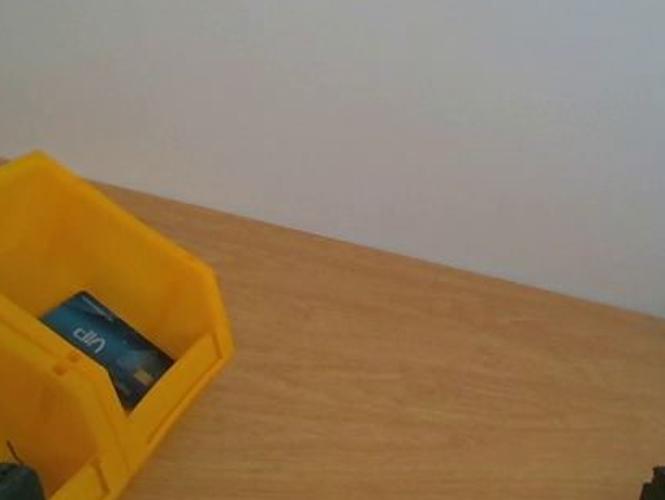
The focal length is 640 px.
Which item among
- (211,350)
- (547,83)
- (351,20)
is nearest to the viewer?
(211,350)

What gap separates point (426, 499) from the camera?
17.94 inches

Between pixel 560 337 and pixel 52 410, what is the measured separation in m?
0.567

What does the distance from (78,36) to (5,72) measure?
60mm

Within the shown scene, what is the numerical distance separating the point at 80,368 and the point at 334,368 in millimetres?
238

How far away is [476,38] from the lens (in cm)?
52.1

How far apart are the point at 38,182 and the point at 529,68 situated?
405 millimetres

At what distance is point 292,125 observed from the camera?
0.542 meters

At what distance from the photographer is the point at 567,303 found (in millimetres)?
781

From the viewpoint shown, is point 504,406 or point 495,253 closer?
point 504,406

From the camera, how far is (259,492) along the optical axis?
39.7 centimetres

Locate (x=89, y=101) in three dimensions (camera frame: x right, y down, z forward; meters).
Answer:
(-0.185, -0.114, 0.488)

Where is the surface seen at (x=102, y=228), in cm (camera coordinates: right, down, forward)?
(-14.9, -1.3, 41.2)

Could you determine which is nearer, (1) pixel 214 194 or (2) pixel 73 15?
(2) pixel 73 15

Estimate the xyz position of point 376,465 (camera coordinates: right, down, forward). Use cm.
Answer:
(3.2, 15.8, 45.7)

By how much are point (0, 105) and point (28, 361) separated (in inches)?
10.10

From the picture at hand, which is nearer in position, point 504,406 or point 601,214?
point 504,406

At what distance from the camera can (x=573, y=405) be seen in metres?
0.631

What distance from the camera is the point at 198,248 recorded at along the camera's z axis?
1.758 ft

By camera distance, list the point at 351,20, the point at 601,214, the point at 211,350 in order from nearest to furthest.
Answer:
1. the point at 211,350
2. the point at 351,20
3. the point at 601,214

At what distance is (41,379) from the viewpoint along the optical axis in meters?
0.305

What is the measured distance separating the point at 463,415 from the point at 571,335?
25.5 centimetres

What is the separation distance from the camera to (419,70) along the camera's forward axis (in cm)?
53.2
